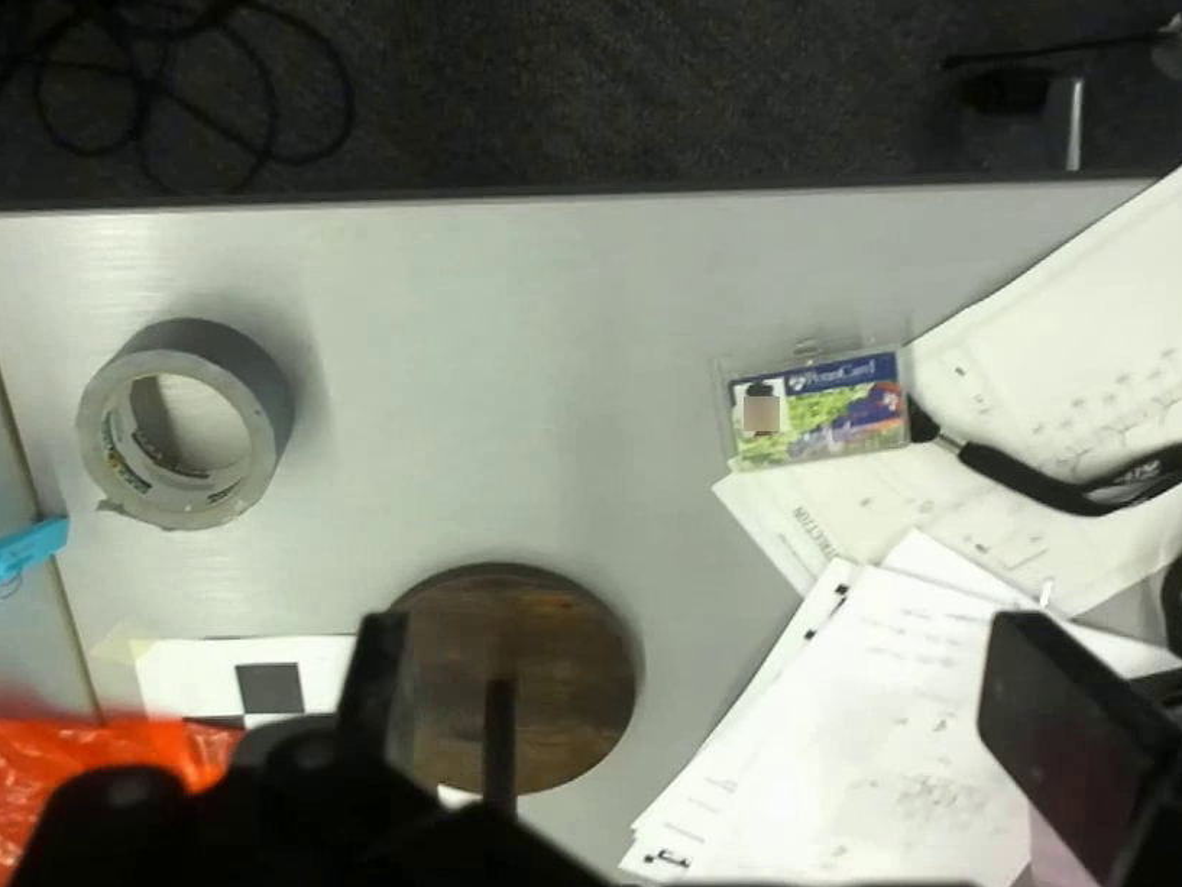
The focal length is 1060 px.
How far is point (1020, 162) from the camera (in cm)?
119.7
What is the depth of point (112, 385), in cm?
52.6
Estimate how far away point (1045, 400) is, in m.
0.563
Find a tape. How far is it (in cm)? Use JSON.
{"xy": [165, 489], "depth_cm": 57.2}
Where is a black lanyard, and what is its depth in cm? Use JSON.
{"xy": [1174, 463], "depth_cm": 56.9}
